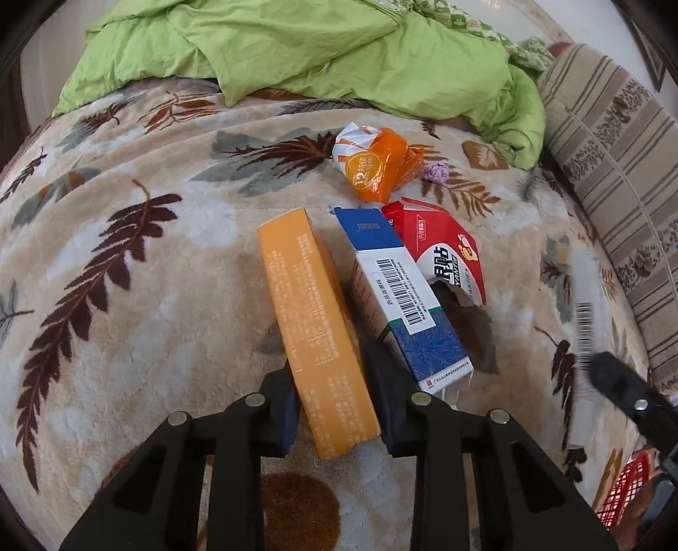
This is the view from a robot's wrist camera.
<question>How far away from the viewer does the spot at (x=355, y=168) sit? Use a full sentence.</question>
<answer>Looking through the camera, the spot at (x=355, y=168) is about 7.5 inches away.</answer>
<question>Which is nearer to us in this shot, the spot at (x=518, y=276) or the spot at (x=364, y=260)? Use a full sentence.</question>
<answer>From the camera's viewpoint, the closer of the spot at (x=518, y=276) and the spot at (x=364, y=260) is the spot at (x=364, y=260).</answer>
<question>closer one? the spot at (x=130, y=241) / the spot at (x=406, y=404)
Use a full sentence.</question>
<answer>Between the spot at (x=406, y=404) and the spot at (x=130, y=241), the nearer to the camera turns out to be the spot at (x=406, y=404).</answer>
<question>Compute the depth of the spot at (x=434, y=147) in camera coordinates. Use a full sentence.</question>
<answer>The distance from the camera to the spot at (x=434, y=147) is 12.9 inches.</answer>
<question>How far is the spot at (x=281, y=361) from where the picture was taken? Use a full sentence.</question>
<answer>In this image, the depth of the spot at (x=281, y=361) is roughly 4.9 inches.</answer>
